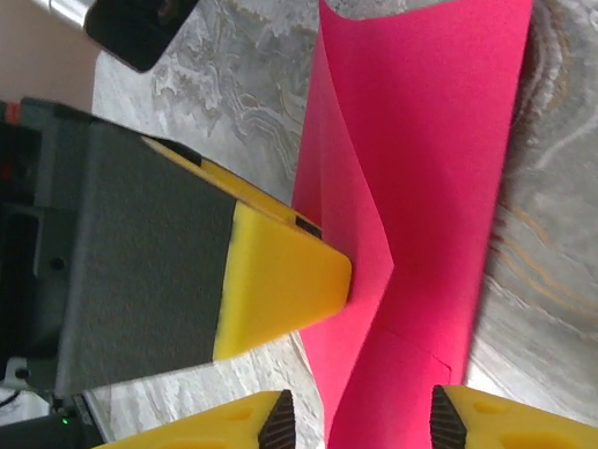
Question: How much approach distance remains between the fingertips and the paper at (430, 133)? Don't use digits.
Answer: sixty-two millimetres

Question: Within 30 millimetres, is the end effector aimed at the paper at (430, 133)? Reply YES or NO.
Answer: NO

